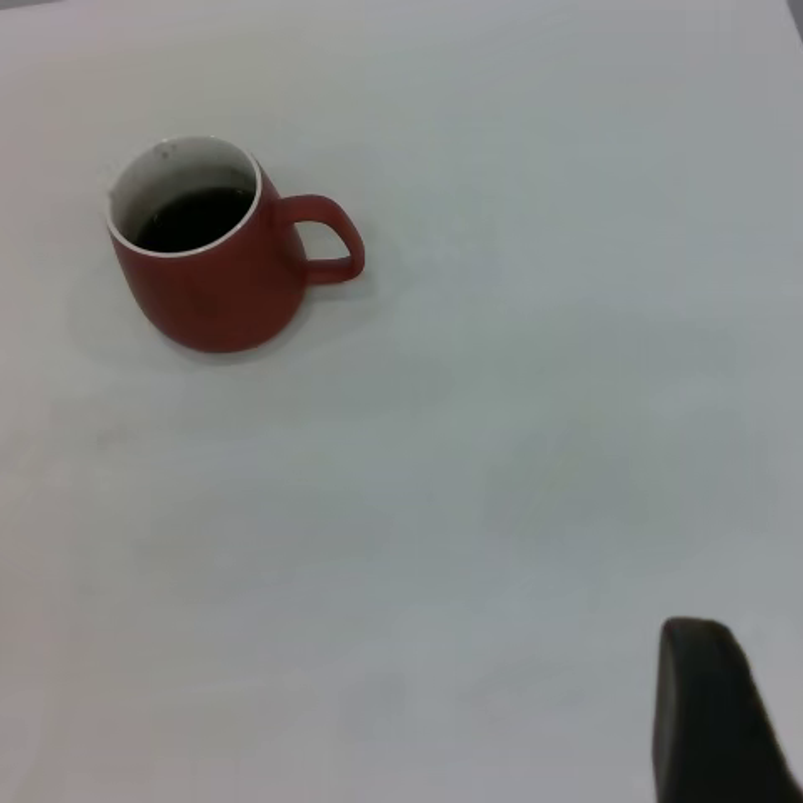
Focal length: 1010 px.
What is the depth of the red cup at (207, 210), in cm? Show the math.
Real size ≈ 11.2 cm
Opposite edges: (159, 144), (287, 322)
Apparent size = √((287 - 159)² + (322 - 144)²) = 219 px
Depth = focal length · real size / apparent size = 1010 · 11.2 / 219 = 51.7 cm
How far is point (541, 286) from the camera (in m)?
0.571
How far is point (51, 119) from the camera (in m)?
0.644
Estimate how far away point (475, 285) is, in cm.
57.3
